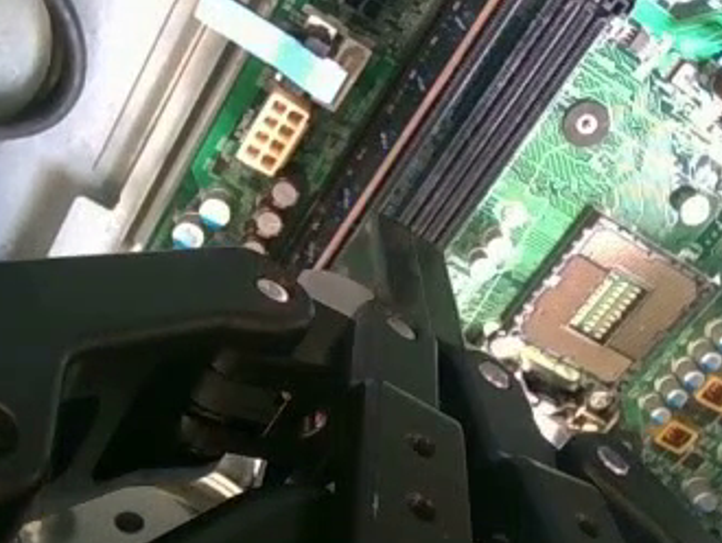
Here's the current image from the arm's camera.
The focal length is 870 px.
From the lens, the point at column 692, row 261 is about 9.3 inches away.
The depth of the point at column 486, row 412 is 4.5 inches.
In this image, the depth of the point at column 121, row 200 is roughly 9.1 inches.
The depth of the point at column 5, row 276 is 3.5 inches.
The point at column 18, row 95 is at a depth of 8.8 inches.
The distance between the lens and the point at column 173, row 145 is 8.9 inches.
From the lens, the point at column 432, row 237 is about 8.8 inches away.
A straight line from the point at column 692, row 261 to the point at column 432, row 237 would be 2.9 inches long.
